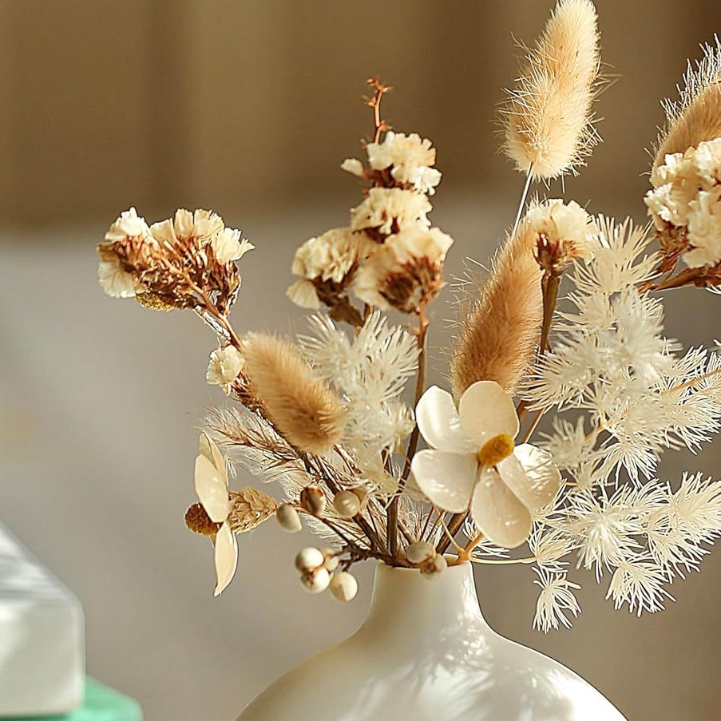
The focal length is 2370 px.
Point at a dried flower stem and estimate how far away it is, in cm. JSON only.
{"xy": [413, 432], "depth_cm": 77.9}
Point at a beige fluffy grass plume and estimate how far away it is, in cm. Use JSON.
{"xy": [555, 92], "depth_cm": 75.3}
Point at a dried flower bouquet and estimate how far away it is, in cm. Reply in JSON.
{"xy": [551, 350], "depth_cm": 77.9}
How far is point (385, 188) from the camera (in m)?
0.72
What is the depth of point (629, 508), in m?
0.76
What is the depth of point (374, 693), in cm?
76.0
